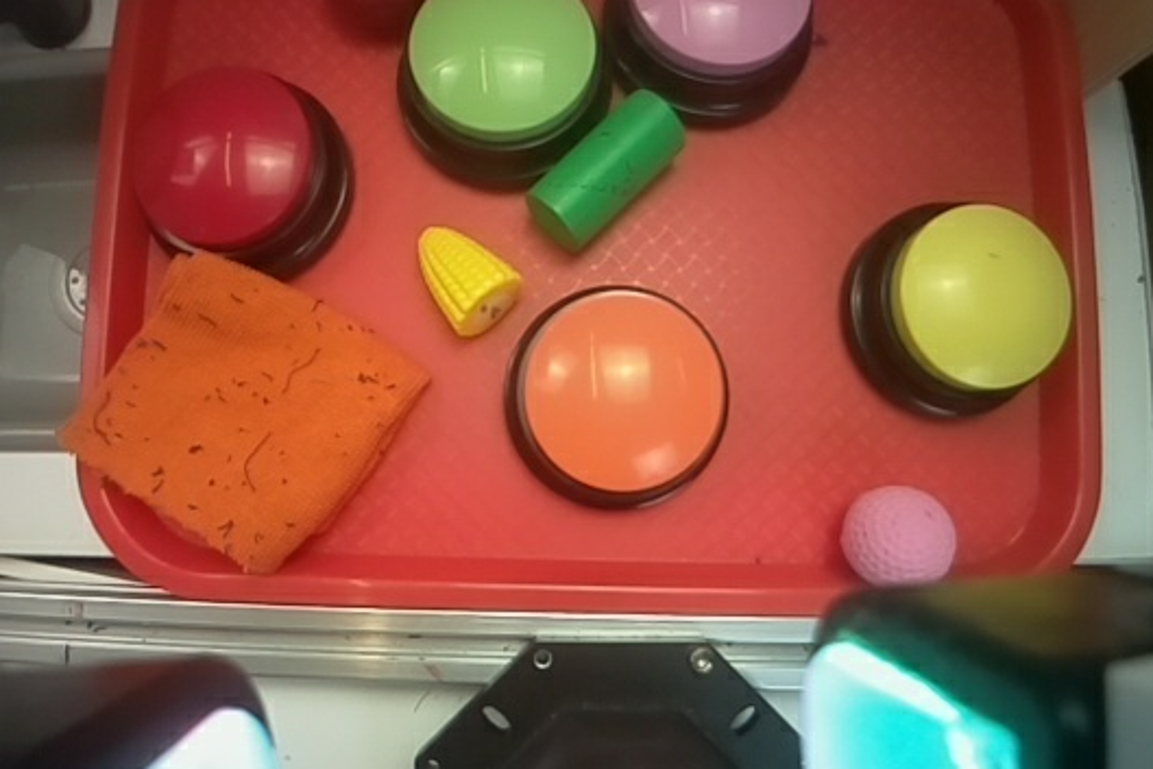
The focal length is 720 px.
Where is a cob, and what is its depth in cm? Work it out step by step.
Location: (469, 279)
Opposite edges: (421, 237), (502, 319)
Span in the image = sqrt((502 - 421)^2 + (319 - 237)^2) = 115 px
Real span ≈ 4.3 cm
Distance = focal length * real span / span in the image = 720 * 4.3 / 115 = 26.9 cm
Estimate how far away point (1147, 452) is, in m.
0.29
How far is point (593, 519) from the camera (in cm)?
28.4
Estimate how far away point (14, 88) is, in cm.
29.4
